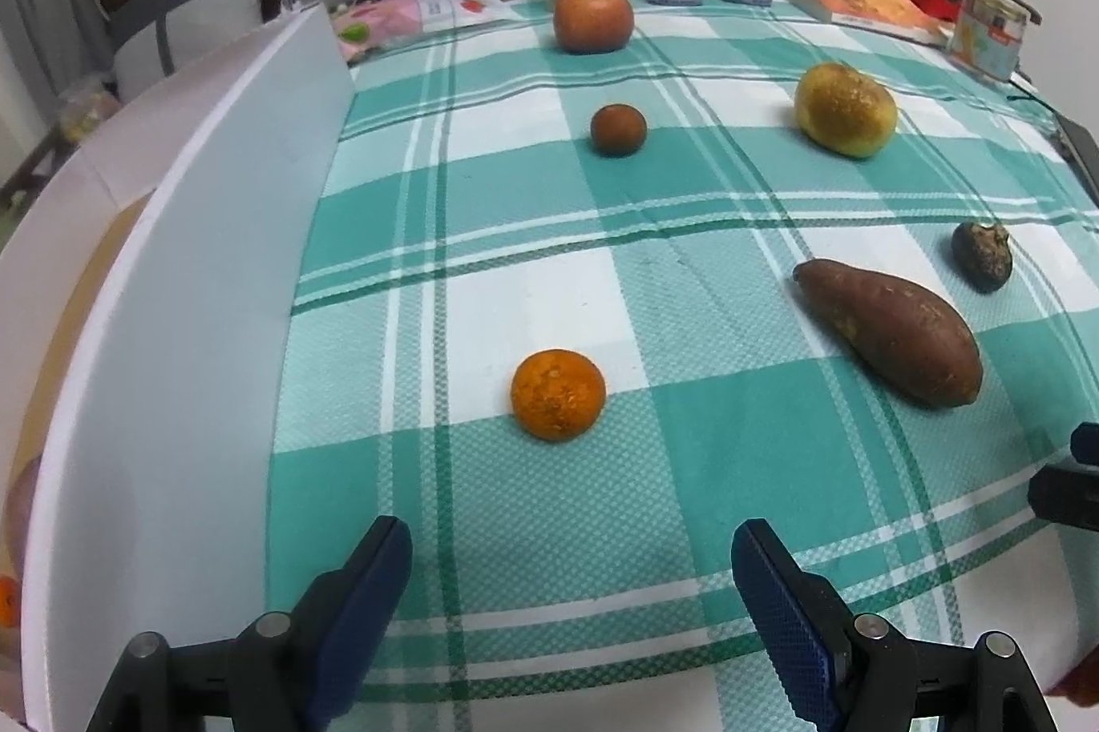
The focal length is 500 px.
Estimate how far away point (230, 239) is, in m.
0.17
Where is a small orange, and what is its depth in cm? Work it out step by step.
Location: (559, 388)
Opposite edges: (511, 395), (605, 395)
Apparent span = 605 − 511 = 94 px
Physical span ≈ 3.2 cm
Distance from the camera = focal length × physical span ÷ apparent span = 500 × 3.2 ÷ 94 = 17.0 cm
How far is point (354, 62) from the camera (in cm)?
39.7
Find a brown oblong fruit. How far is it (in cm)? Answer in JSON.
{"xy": [906, 331], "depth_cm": 15.1}
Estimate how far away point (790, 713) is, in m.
0.12
